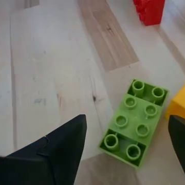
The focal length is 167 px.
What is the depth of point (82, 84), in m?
0.164
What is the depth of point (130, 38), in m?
0.188
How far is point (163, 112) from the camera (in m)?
0.141
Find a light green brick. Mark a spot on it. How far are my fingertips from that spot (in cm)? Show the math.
Where the fingertips would meet: pixel (129, 123), depth ≈ 11.0 cm
Light green brick: pixel (133, 122), depth ≈ 11.9 cm
Ahead = object depth - fingertip depth = 11.9 - 11.0 = 0.9 cm
Right of the fingertips ≈ 0.4 cm
Down from the fingertips ≈ 0.1 cm
Straight-line distance = sqrt(ahead^2 + right^2 + down^2) = sqrt(0.9^2 + 0.4^2 + 0.1^2) = 1.0 cm
